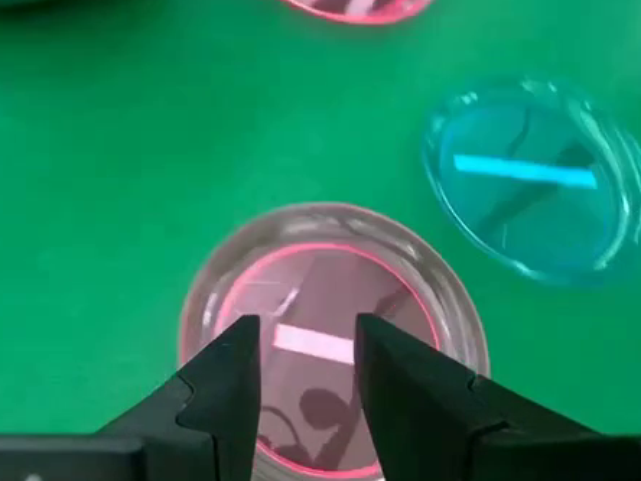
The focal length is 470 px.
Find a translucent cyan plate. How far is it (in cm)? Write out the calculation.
Location: (537, 166)
Opposite edges: (449, 100), (638, 261)
Apparent span = sqrt((638 - 449)^2 + (261 - 100)^2) = 248 px
Real span ≈ 15.7 cm
Distance = focal length * real span / apparent span = 470 * 15.7 / 248 = 29.8 cm
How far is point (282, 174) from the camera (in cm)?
27.7
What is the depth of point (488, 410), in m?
0.062
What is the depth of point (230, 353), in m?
0.082
